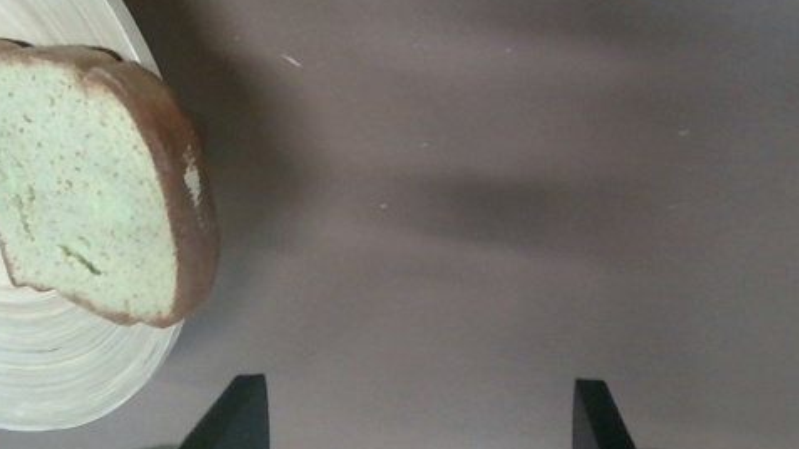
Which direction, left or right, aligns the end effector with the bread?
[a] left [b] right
[a] left
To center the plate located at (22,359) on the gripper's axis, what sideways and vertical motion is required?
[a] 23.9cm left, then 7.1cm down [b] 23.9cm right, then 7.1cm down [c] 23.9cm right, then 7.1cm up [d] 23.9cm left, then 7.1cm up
[a] 23.9cm left, then 7.1cm down
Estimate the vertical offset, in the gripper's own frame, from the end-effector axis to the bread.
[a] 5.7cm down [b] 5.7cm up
[b] 5.7cm up
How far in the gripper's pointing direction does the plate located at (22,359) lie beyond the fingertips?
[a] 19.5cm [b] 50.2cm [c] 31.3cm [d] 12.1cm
[a] 19.5cm
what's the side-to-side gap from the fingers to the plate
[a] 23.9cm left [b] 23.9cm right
[a] 23.9cm left
